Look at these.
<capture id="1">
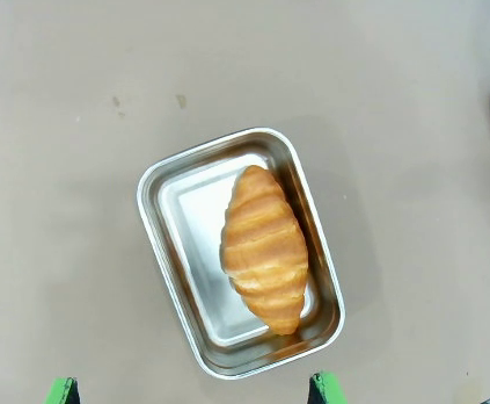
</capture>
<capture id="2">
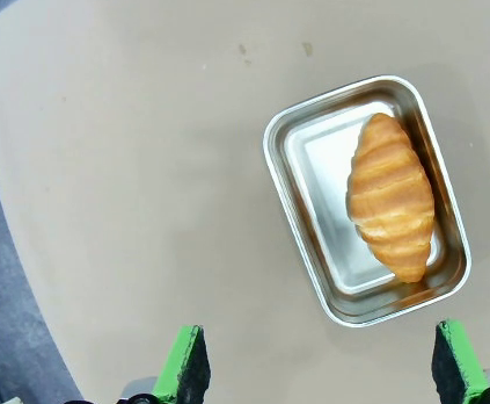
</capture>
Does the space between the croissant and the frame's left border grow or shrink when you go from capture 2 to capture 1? Shrink
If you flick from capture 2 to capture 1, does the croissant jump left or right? Left
